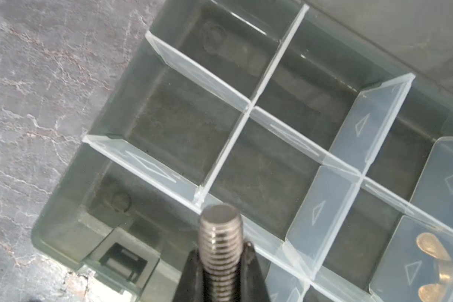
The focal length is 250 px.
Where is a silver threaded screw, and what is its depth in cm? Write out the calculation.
Pixel: (219, 221)
Edges: (203, 267), (239, 267)
Apparent size = 239 - 203 = 36 px
Actual size ≈ 1.1 cm
Distance from the camera = focal length × actual size / apparent size = 250 × 1.1 / 36 = 7.6 cm
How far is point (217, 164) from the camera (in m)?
0.141
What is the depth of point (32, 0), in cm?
20.2
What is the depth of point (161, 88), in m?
0.199
